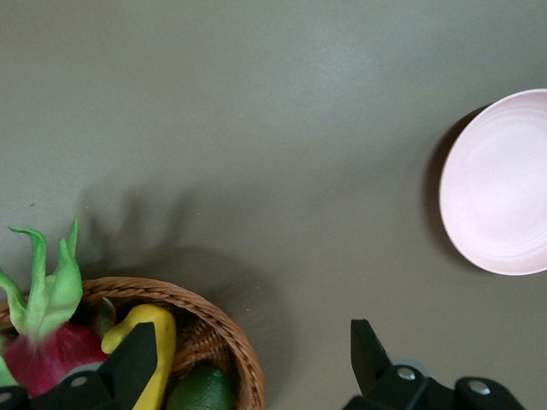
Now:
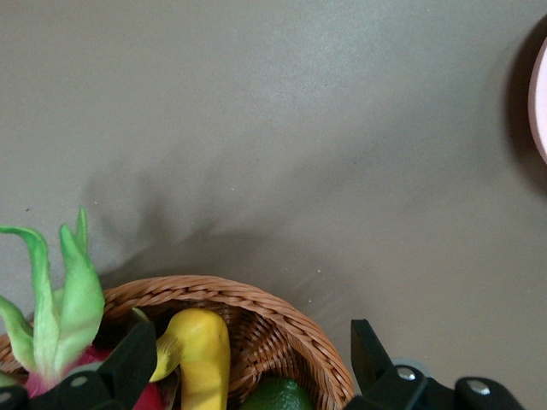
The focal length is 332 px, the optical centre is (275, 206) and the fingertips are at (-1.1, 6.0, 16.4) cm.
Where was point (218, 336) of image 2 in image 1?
[165, 328]
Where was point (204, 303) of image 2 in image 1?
[159, 301]
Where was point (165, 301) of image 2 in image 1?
[129, 295]
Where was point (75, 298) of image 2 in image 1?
[62, 287]
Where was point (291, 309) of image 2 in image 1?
[224, 316]
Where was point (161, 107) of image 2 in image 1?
[150, 141]
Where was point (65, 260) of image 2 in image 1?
[59, 260]
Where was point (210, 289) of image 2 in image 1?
[164, 292]
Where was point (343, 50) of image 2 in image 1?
[301, 119]
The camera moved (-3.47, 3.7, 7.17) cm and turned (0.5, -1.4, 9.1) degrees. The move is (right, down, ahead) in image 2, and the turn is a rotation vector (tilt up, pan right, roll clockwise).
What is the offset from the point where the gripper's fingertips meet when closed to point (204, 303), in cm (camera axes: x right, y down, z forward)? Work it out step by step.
Same point in image 1: (159, 301)
Lens distortion: small, but the point shifts too little to triangulate reliably
Depth ≈ 26.0 cm
Right of the camera = (x − centre x) × depth ÷ focal length = (204 − 275) × 26.0 ÷ 332 = -5.6 cm
Down from the camera = (y − centre y) × depth ÷ focal length = (303 − 206) × 26.0 ÷ 332 = 7.6 cm
Offset = (right, down, depth) − fingertips = (-5.6, 7.6, 26.0) − (-1.1, 6.0, 16.4) = (-4.5, 1.6, 9.6) cm
Between the fingers? no
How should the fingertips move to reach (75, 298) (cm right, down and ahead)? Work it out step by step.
Same point in image 1: (62, 287)
Lens distortion: small
With the camera's turn undone = (62, 287) rotated by (-0.5, 1.4, -9.1) degrees = (88, 321)
Parallax in y = 321 − 298 = 23 px
Pixels from centre = 321 − 206 = 115 px
Depth = (focal length × move down − pixels from centre × move ahead) ÷ parallax = (332 × 3.7 − 115 × 7.17) ÷ 23 = (1228.4 − 824.55) ÷ 23 = 403.85 ÷ 23 = 17.6 cm
Right of the camera ≈ -10.7 cm
Down from the camera ≈ 5.0 cm
Offset = (right, down, depth) − fingertips = (-10.7, 5.0, 17.6) − (-1.1, 6.0, 16.4) = (-9.6, -1.0, 1.2) cm
Between the fingers? no
